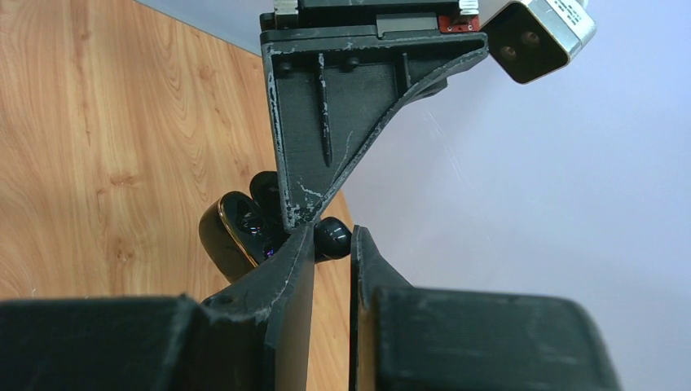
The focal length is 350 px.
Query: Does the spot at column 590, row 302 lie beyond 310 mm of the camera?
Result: yes
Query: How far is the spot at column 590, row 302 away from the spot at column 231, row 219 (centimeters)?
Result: Straight line: 52 cm.
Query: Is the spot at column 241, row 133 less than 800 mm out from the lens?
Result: yes
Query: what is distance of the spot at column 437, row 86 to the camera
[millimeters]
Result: Maybe 196 mm.
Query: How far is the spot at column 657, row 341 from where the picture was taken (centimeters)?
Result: Maybe 43 cm.
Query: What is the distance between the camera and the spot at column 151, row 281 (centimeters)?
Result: The depth is 38 cm.
